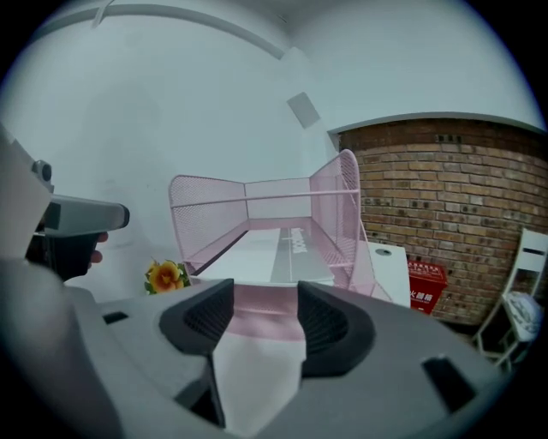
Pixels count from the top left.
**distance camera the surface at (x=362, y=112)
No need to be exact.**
0.53 metres

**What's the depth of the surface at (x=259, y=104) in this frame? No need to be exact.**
0.55 metres

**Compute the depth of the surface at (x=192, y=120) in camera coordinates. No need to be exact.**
0.37 metres

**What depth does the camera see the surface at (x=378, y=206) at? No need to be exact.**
0.70 metres

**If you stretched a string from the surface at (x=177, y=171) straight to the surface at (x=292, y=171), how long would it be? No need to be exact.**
0.60 metres

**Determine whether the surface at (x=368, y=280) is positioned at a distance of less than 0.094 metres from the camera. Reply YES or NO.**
NO

